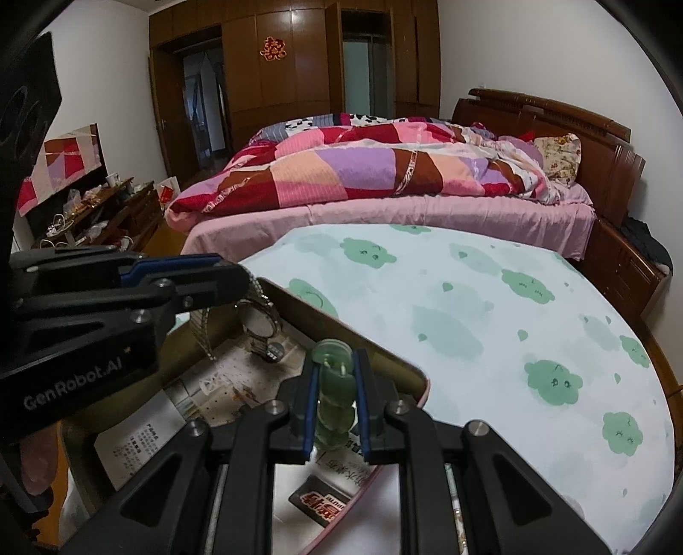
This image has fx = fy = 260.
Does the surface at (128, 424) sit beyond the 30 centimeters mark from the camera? No
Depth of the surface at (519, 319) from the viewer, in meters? About 0.206 meters from the camera.
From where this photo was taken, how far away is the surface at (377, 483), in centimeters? Around 12.3 centimeters.
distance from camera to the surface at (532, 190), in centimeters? Depth: 85.0 centimeters.
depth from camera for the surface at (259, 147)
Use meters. The surface at (259, 147) sits about 1.221 meters away.
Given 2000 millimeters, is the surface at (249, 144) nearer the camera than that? Yes
